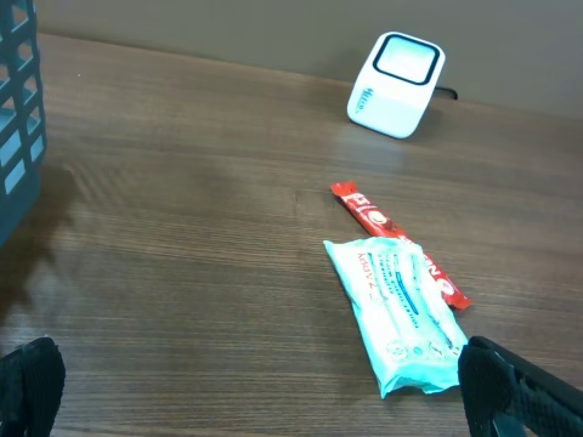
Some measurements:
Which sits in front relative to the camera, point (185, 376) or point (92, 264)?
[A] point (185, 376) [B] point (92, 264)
[A] point (185, 376)
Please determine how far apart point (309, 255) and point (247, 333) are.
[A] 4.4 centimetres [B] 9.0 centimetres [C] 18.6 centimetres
[B] 9.0 centimetres
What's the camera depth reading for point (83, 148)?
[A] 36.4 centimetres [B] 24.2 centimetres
[A] 36.4 centimetres
